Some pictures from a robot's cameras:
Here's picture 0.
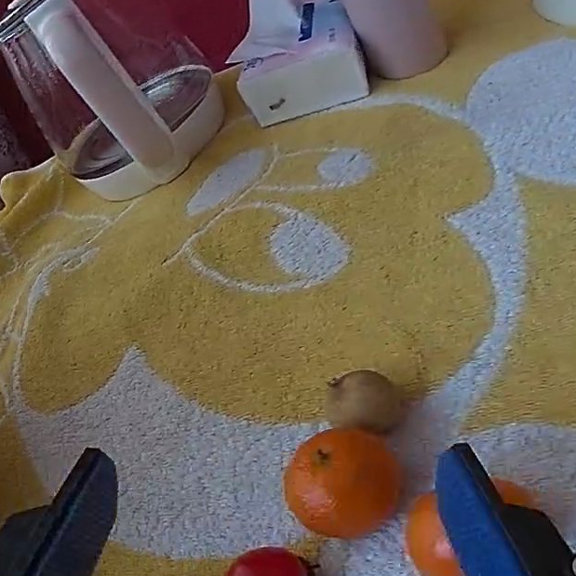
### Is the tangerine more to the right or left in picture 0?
Right

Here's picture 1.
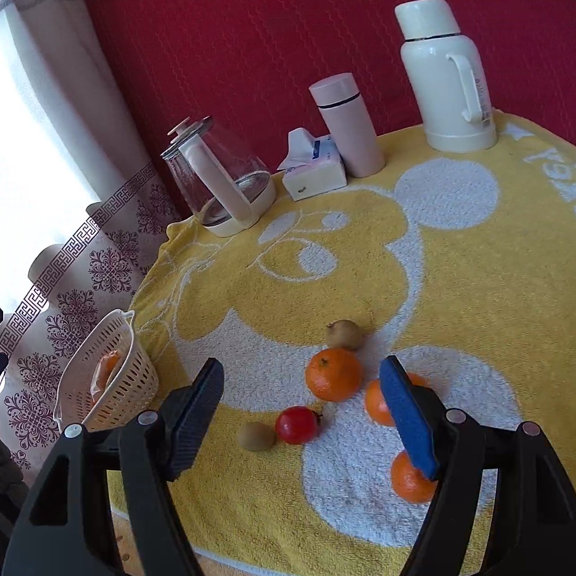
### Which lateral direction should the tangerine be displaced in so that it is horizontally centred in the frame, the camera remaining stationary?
Left

